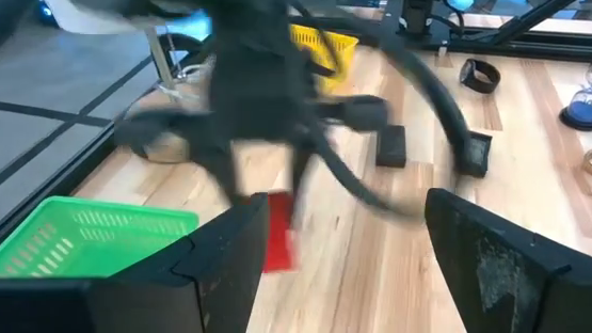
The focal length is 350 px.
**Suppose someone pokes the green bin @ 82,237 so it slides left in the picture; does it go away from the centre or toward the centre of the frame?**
Away from the centre

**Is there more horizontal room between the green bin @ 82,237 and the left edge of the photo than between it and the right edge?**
No

